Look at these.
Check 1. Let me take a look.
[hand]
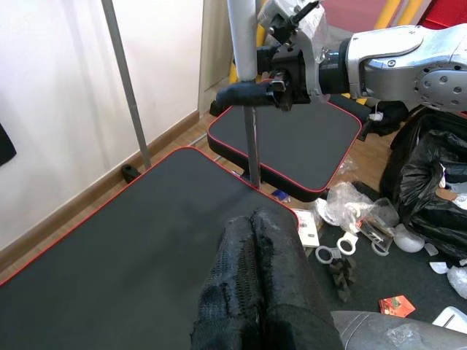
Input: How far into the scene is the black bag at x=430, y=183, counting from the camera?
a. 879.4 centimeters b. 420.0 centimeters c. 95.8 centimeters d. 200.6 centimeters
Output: c.
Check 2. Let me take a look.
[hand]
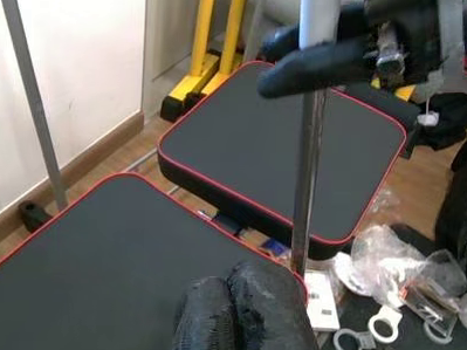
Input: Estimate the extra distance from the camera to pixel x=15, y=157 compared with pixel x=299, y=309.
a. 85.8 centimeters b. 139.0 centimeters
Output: a.
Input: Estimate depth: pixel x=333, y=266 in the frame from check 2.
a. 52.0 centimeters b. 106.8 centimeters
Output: b.
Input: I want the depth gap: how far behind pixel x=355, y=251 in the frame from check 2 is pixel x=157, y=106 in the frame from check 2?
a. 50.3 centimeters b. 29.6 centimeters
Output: b.
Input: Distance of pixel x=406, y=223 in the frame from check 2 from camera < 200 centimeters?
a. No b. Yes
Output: b.
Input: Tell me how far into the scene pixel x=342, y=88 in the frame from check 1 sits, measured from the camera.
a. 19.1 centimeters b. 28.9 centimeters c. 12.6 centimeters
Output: b.
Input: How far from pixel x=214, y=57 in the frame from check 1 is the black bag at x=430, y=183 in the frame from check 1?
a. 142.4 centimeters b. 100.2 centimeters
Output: b.
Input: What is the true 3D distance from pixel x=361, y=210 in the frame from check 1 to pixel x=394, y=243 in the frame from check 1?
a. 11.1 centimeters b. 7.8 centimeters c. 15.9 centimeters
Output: c.
